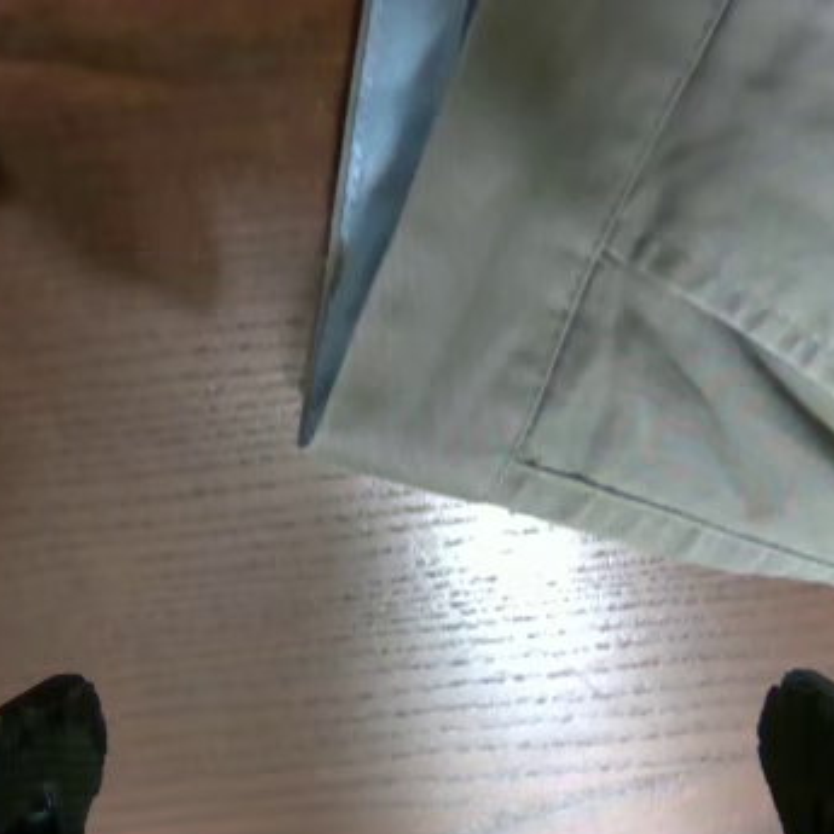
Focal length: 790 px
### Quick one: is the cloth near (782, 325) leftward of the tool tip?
No

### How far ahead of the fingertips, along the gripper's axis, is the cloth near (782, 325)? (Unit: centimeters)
7.7 cm

